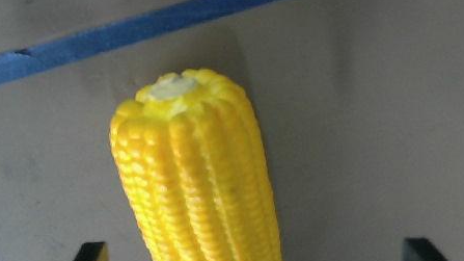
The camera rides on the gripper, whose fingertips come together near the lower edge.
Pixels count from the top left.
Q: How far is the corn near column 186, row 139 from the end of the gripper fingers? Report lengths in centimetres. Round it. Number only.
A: 5
